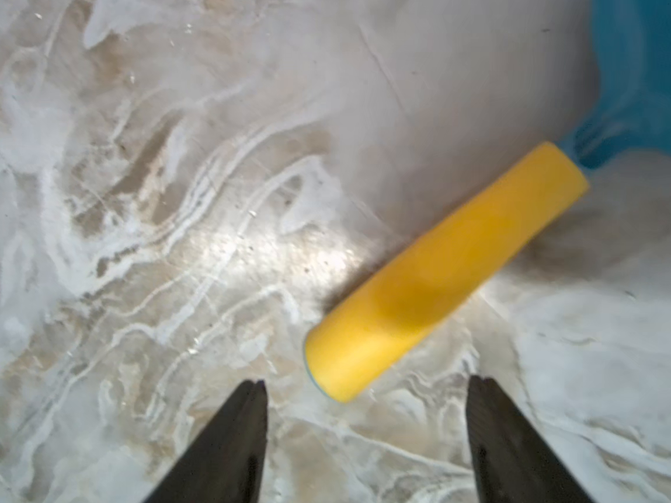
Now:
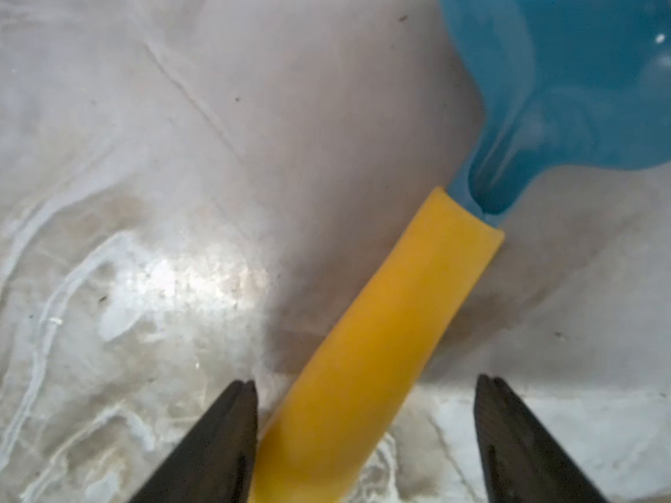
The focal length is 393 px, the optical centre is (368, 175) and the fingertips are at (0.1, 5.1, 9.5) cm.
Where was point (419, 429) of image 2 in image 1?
[500, 350]
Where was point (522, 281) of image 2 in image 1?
[605, 243]
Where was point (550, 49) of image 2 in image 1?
[659, 66]
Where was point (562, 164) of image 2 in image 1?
[650, 149]
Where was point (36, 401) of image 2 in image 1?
[224, 269]
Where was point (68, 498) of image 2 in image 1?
[227, 349]
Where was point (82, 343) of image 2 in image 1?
[265, 233]
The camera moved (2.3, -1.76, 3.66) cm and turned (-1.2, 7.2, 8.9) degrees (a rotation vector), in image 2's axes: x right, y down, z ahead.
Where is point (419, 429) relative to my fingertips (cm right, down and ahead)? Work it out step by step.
In image 1: (500, 350)
Lens distortion: small
With the camera's turn undone = (500, 350) rotated by (1.2, -7.2, -8.9) degrees = (470, 316)
Disparity in y = 316 − 429 = -113 px
Pixels from centre = 316 − 175 = 141 px
Depth = (focal length × move down − pixels from centre × move ahead) ÷ disparity = (393 × (-1.76) − 141 × 3.66) ÷ (-113) = (-691.68 − 516.06) ÷ (-113) = -1207.74 ÷ (-113) = 10.7 cm
Right of the camera ≈ 1.4 cm
Down from the camera ≈ 6.5 cm
From the fingertips = (right, down, depth) − fingertips = (1.4, 6.5, 10.7) − (0.1, 5.1, 9.5) = (1.3, 1.4, 1.2) cm
Between the fingers? maybe
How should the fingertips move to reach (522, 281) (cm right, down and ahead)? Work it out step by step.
In image 1: (605, 243)
Lens distortion: small
With the camera's turn undone = (605, 243) rotated by (1.2, -7.2, -8.9) degrees = (548, 199)
Disparity in y = 199 − 281 = -82 px
Pixels from centre = 199 − 175 = 24 px
Depth = (focal length × move down − pixels from centre × move ahead) ÷ disparity = (393 × (-1.76) − 24 × 3.66) ÷ (-82) = (-691.68 − 87.84) ÷ (-82) = -779.52 ÷ (-82) = 9.5 cm
Right of the camera ≈ 3.7 cm
Down from the camera ≈ 2.4 cm
From the fingertips = (right, down, depth) − fingertips = (3.7, 2.4, 9.5) − (0.1, 5.1, 9.5) = (3.6, -2.7, 0.0) cm
Between the fingers? no
